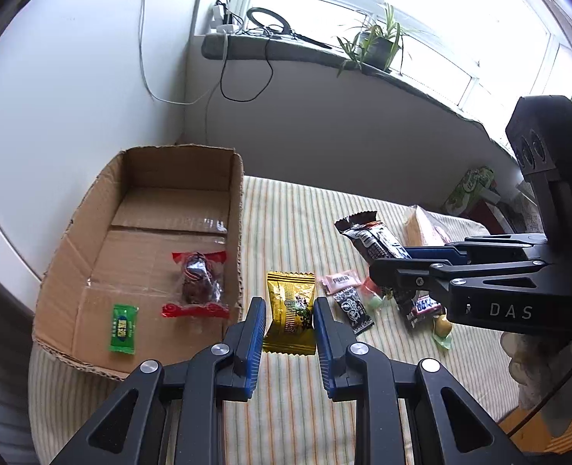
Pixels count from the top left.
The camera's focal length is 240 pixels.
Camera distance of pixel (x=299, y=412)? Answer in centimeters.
15.6 centimeters
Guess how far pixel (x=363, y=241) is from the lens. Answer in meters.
0.152 meters
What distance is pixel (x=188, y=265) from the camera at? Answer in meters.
0.182 meters
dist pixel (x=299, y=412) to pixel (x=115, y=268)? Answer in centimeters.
22.4 centimeters
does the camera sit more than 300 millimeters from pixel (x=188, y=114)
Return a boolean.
true
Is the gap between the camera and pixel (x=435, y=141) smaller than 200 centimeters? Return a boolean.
true
